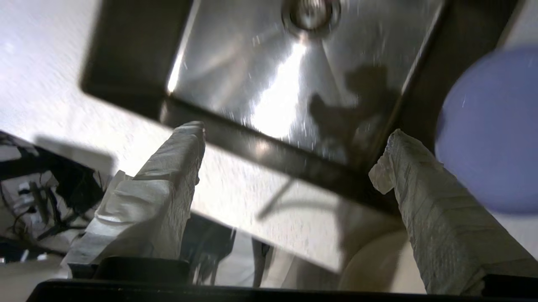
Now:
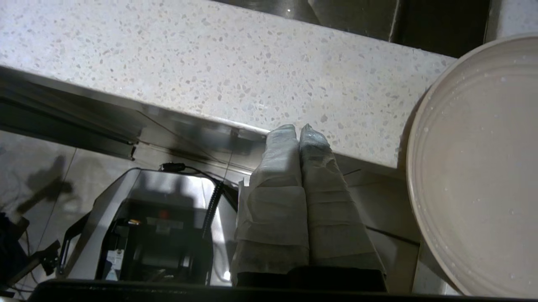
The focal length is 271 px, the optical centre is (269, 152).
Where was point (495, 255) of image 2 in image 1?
out of view
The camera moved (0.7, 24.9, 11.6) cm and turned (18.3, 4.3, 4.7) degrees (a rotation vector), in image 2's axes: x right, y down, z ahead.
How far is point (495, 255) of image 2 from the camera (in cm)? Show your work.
In image 1: out of view, so can't triangulate
Depth by eye ≈ 18.5 cm
